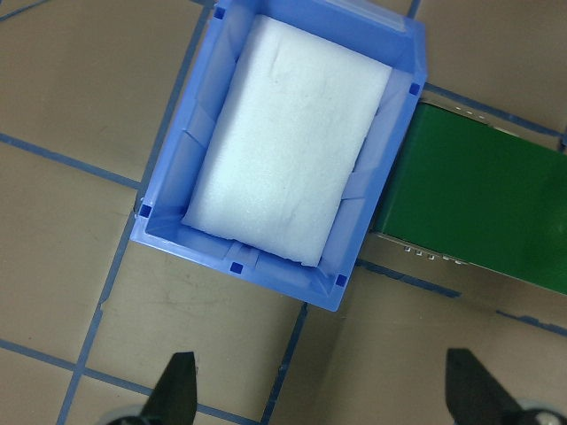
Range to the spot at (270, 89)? 18.8 inches or so.
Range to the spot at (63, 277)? 19.8 inches or so.
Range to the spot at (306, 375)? 20.5 inches or so.
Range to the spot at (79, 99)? 19.6 inches or so.
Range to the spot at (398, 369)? 20.7 inches or so.
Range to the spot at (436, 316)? 20.7 inches or so.
